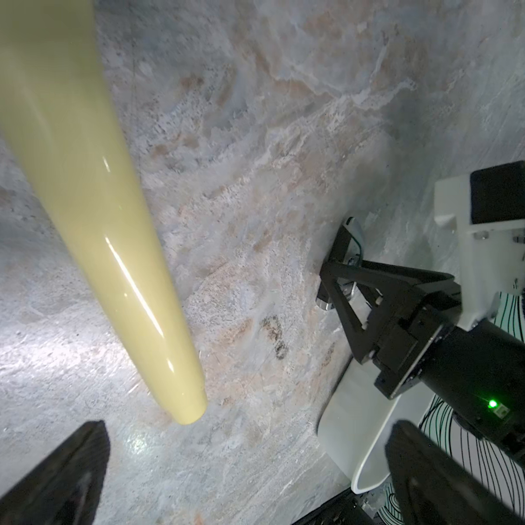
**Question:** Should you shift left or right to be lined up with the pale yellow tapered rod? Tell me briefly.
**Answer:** Left.

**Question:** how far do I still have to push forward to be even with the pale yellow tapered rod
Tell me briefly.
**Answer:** The pale yellow tapered rod: 0.032 meters.

